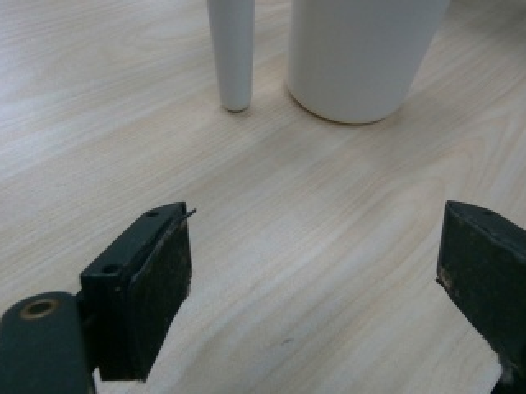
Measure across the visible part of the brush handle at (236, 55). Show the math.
Real span ≈ 1.7 cm
Endpoints: (216, 55), (252, 55)
Apparent span = 252 - 216 = 36 px
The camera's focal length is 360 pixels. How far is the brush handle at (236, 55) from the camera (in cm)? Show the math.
Depth = focal length × real span / apparent span = 360 × 1.7 / 36 = 17.0 cm
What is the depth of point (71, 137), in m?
0.17
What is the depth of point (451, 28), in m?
0.29
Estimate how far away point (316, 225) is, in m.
0.15
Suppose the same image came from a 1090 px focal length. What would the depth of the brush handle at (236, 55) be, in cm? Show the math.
Depth = focal length × real span / apparent span = 1090 × 1.7 / 36 = 51.5 cm
